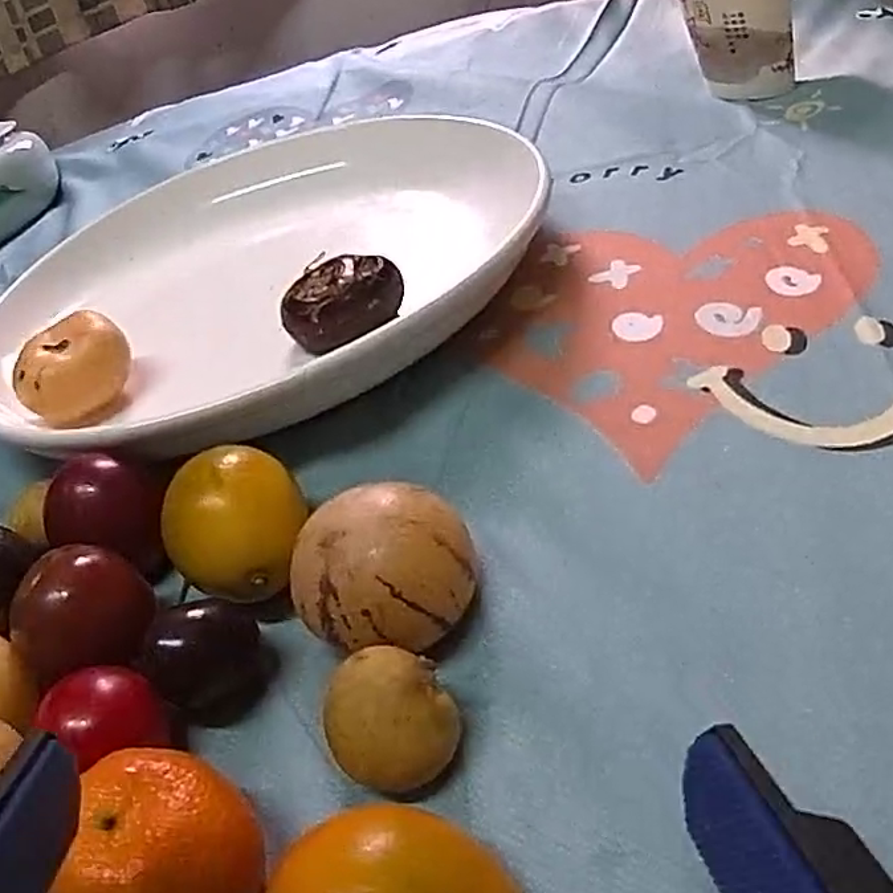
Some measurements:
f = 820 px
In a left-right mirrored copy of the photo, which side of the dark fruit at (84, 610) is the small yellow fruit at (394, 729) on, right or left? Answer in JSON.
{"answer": "left"}

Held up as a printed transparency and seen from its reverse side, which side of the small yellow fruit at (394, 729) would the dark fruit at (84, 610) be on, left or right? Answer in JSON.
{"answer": "right"}

